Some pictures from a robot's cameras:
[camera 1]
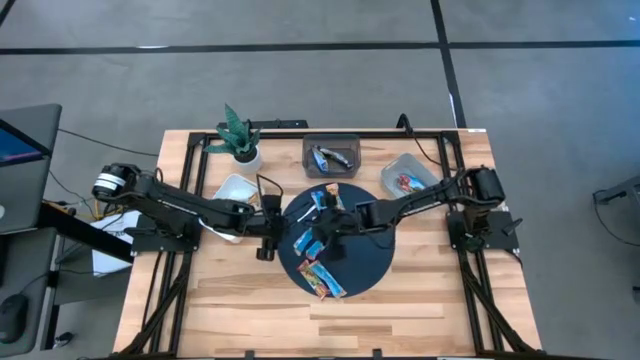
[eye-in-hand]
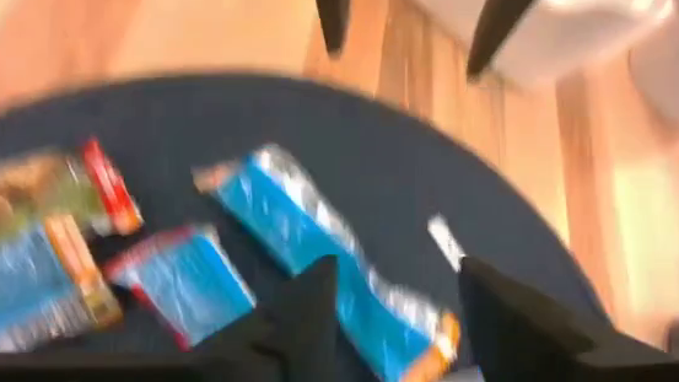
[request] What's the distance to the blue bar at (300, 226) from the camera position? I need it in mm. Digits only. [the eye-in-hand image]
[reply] 180
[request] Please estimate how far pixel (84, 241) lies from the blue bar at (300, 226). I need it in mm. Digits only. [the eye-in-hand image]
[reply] 84
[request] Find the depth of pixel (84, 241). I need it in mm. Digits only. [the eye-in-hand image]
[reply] 157
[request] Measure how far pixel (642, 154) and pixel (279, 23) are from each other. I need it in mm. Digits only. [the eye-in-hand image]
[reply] 276
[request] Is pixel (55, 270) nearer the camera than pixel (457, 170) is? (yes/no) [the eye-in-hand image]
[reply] yes
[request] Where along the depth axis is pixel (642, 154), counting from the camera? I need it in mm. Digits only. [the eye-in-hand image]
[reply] 286
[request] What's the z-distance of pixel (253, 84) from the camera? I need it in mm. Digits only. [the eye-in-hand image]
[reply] 208
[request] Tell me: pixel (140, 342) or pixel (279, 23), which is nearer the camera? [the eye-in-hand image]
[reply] pixel (140, 342)
